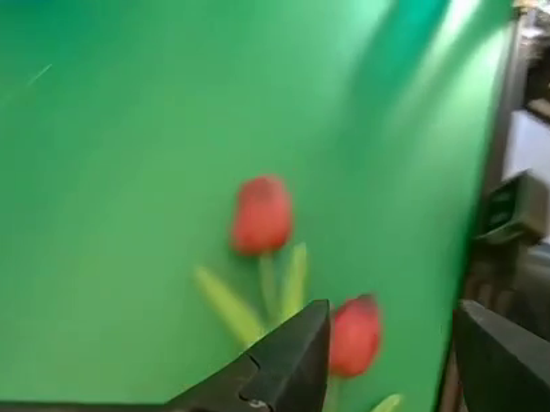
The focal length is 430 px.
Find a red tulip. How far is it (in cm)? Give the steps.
Pixel: (357, 331)
Opposite edges: (353, 376), (358, 297)
Size in the image = sqrt((358 - 353)^2 + (376 - 297)^2) = 79 px
Physical size ≈ 4.2 cm
Depth = focal length * physical size / size in the image = 430 * 4.2 / 79 = 22.9 cm
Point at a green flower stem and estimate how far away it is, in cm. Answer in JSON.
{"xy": [264, 260], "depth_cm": 25.7}
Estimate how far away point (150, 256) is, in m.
0.236
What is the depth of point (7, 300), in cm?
20.5
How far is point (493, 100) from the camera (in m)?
0.398
